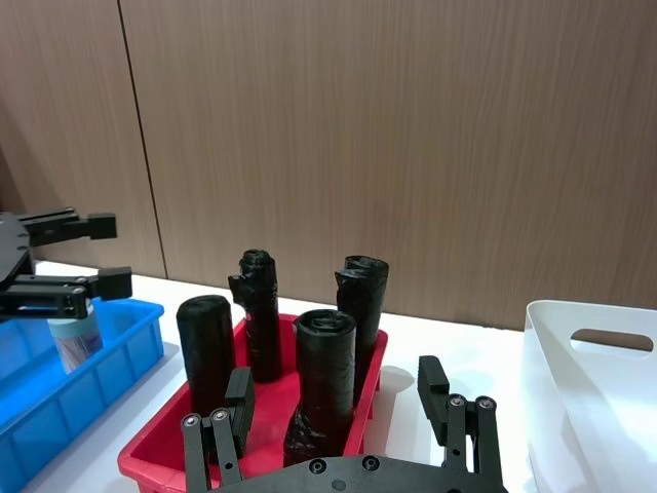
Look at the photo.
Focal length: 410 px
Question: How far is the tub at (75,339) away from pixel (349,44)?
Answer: 50.1 cm.

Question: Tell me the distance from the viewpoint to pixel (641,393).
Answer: 43.5 cm.

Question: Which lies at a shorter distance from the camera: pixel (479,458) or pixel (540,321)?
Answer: Pixel (479,458).

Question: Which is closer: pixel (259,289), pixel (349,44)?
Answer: Pixel (259,289).

